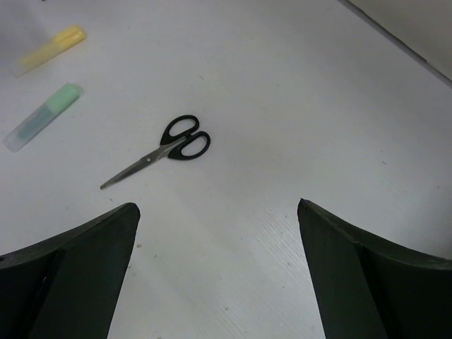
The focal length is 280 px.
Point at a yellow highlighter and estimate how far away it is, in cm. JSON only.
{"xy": [51, 49], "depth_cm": 41.3}
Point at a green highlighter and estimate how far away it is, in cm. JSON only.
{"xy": [42, 116], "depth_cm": 37.6}
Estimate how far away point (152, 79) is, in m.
0.412
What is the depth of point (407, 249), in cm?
8.2
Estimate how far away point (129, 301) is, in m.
0.323
